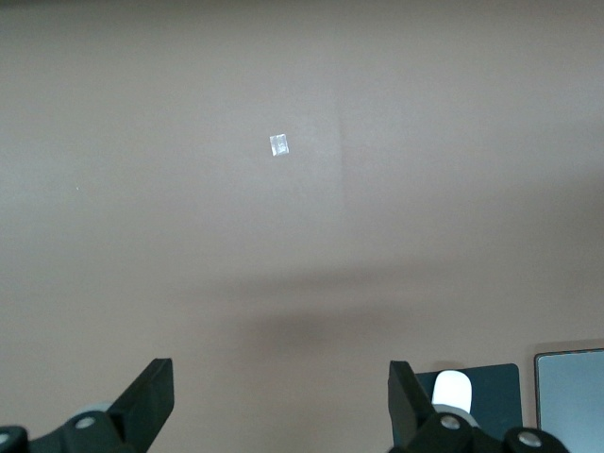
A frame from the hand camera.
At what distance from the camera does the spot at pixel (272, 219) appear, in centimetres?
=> 56.2 centimetres
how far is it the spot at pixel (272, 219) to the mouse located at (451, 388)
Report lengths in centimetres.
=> 37.8 centimetres
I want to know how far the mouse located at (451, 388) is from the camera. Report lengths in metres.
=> 0.558 metres
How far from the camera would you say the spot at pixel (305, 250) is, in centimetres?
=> 56.4 centimetres
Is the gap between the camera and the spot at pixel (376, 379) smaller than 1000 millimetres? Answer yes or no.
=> Yes
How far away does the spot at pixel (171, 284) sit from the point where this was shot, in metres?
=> 0.576 metres
